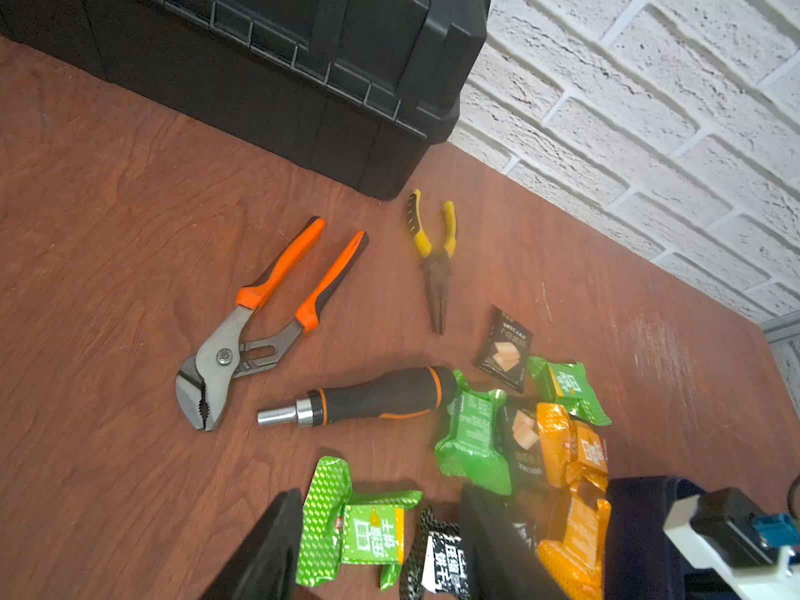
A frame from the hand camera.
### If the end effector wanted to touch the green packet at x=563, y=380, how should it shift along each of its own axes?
right 180mm / down 125mm / forward 208mm

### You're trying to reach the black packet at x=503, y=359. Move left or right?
right

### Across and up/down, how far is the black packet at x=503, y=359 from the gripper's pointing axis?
right 116mm / down 102mm

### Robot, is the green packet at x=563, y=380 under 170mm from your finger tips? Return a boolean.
false

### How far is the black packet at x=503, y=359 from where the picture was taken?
328mm

